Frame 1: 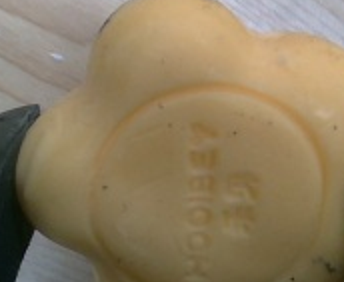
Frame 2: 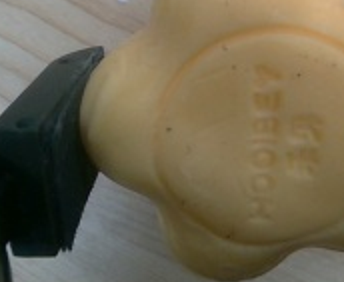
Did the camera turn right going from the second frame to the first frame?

Yes

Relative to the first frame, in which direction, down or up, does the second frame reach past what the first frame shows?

Down

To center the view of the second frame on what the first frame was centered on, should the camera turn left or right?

Right

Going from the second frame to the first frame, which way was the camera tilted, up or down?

Up

